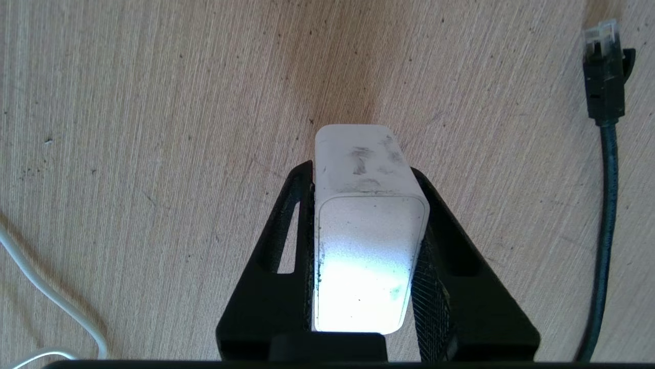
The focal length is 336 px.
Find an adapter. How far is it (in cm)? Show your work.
Location: (366, 225)
Edges: (314, 229), (426, 230)
Apparent size = √((426 − 314)² + (230 − 229)²) = 112 px
True size ≈ 3.2 cm
Depth = focal length × true size / apparent size = 336 × 3.2 / 112 = 9.6 cm
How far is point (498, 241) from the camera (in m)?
0.17
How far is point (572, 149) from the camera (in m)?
0.16
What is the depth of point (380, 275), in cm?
10.2
